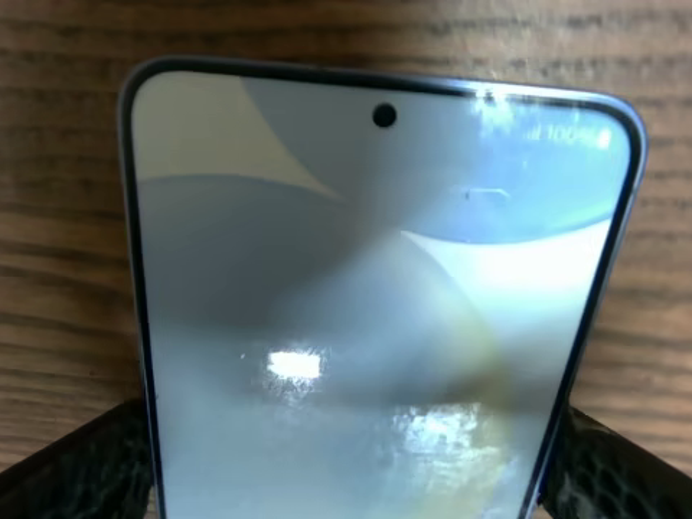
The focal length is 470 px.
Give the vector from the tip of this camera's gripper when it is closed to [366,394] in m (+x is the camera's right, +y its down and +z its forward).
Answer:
(0.002, -0.011, -0.016)

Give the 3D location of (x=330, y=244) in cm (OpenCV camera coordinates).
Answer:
(-0.2, -0.2, 7.0)

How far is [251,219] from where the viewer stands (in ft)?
0.23

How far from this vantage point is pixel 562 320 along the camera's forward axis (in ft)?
0.24

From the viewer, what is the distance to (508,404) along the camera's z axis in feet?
0.26

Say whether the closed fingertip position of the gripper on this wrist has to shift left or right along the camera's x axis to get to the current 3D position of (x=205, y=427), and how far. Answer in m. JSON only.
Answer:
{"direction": "left", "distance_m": 0.026}

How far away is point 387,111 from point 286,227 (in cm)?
2.2

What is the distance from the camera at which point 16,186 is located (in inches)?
3.17

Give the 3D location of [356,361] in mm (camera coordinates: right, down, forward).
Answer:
(2, 17, 77)

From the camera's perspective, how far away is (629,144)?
64mm

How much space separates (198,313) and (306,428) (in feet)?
0.09

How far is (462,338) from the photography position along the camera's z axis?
75mm

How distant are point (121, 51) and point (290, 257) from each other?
0.04 meters

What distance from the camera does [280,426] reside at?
0.08m

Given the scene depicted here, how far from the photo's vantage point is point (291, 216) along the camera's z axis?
6.9 centimetres

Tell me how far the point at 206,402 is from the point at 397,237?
0.04m

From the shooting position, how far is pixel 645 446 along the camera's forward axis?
0.10 meters

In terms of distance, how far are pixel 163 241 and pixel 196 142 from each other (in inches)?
0.64

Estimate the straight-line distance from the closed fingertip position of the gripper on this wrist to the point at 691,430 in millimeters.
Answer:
72

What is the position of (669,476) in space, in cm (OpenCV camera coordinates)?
(4.4, 3.0, 6.3)

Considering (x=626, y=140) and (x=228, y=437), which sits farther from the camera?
(x=228, y=437)

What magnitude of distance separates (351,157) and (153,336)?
0.144ft
